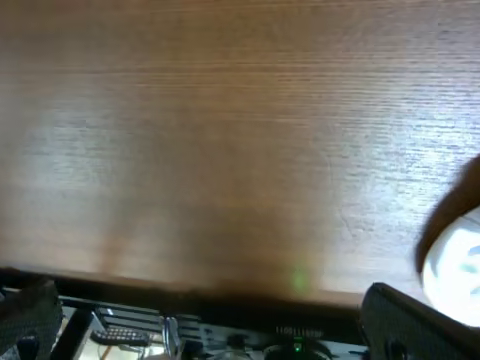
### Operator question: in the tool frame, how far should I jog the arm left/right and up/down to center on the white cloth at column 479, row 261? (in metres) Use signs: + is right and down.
(+0.175, +0.065)

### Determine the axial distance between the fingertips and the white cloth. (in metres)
0.098

